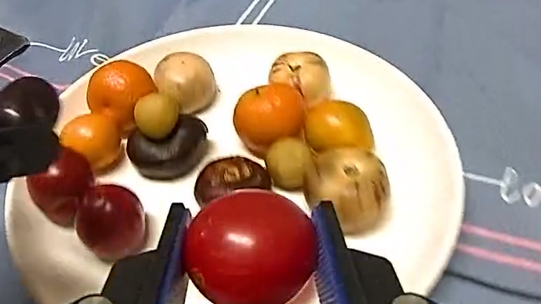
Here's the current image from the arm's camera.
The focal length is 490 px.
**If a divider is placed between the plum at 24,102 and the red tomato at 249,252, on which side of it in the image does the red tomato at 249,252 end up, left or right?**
right

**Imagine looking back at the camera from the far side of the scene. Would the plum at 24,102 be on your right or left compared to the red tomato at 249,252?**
right

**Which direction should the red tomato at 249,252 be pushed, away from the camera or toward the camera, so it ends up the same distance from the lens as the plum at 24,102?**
away from the camera

